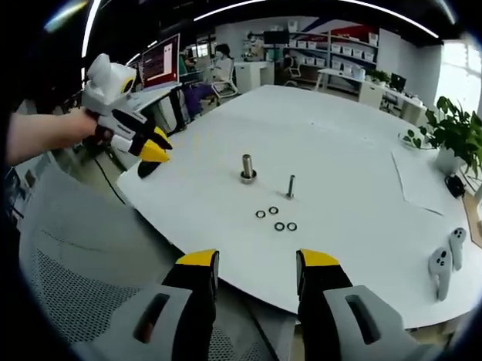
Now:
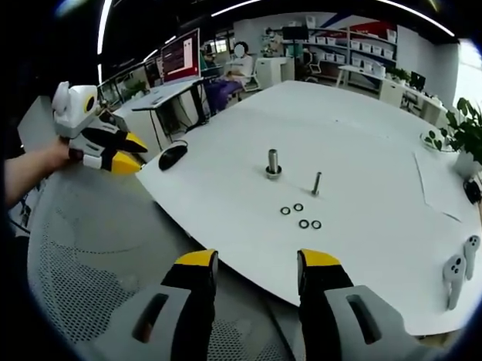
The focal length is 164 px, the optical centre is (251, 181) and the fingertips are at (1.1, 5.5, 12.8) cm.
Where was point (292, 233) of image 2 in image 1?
[268, 236]
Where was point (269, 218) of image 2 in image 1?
[244, 222]
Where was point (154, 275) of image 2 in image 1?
[138, 281]
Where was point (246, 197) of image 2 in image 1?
[222, 202]
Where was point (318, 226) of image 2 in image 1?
[294, 228]
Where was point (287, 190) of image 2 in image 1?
[262, 193]
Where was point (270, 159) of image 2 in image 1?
[244, 164]
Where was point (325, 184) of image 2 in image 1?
[299, 187]
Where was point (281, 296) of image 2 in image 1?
[265, 300]
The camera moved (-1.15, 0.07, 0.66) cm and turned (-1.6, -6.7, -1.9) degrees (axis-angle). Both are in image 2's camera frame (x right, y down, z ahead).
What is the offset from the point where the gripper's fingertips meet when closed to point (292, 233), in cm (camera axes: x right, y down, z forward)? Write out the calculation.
In image 1: (268, 236)
Lens distortion: small
With the camera's turn undone = (268, 236) rotated by (1.6, 6.7, 1.9) degrees = (286, 233)
Shift in x = 286 - 292 = -6 px, too small to triangulate
Depth ≈ 27.1 cm
Right of the camera ≈ 7.2 cm
Down from the camera ≈ 9.2 cm
From the fingertips = (right, down, depth) - fingertips = (7.2, 9.2, 27.1) - (1.1, 5.5, 12.8) = (6.1, 3.7, 14.3) cm
Between the fingers? no
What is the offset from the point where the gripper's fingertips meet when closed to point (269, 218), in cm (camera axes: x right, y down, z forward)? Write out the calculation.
In image 1: (244, 222)
Lens distortion: small
With the camera's turn undone = (244, 222) rotated by (1.6, 6.7, 1.9) degrees = (262, 217)
Shift in x = 262 - 269 = -7 px, too small to triangulate
Depth ≈ 29.8 cm
Right of the camera ≈ 3.4 cm
Down from the camera ≈ 7.0 cm
From the fingertips = (right, down, depth) - fingertips = (3.4, 7.0, 29.8) - (1.1, 5.5, 12.8) = (2.3, 1.5, 17.0) cm
Between the fingers? no
